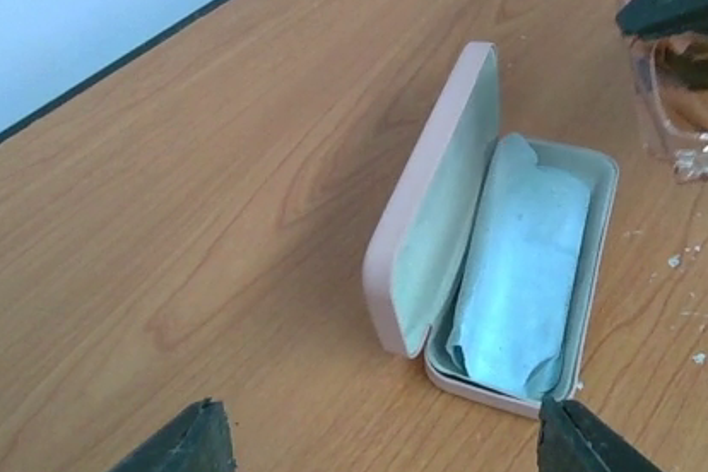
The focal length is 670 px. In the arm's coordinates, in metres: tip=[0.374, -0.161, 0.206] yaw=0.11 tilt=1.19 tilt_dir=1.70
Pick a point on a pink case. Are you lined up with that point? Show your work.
Pink case: at (431, 206)
Spot straight below the gripper: below the picture
Error right in the picture ~ 0.015 m
Error up in the picture ~ 0.157 m
Picture right, in the arm's axes = (cos(yaw), sin(yaw)) = (cos(0.11), sin(0.11)) = (0.994, 0.110)
Picture up, in the arm's axes = (-sin(yaw), cos(yaw)) = (-0.110, 0.994)
Move = error right * picture right + error up * picture up = 0.015 * (0.994, 0.110) + 0.157 * (-0.110, 0.994) = (-0.002, 0.158) m
New position = tip + move = (0.374, -0.161) + (-0.002, 0.158) = (0.372, -0.003) m
Length of the move = sqrt((-0.002)**2 + 0.158**2) = 0.158 m
Lined up (within 0.02 m)? 0.158 >= 0.02, so no
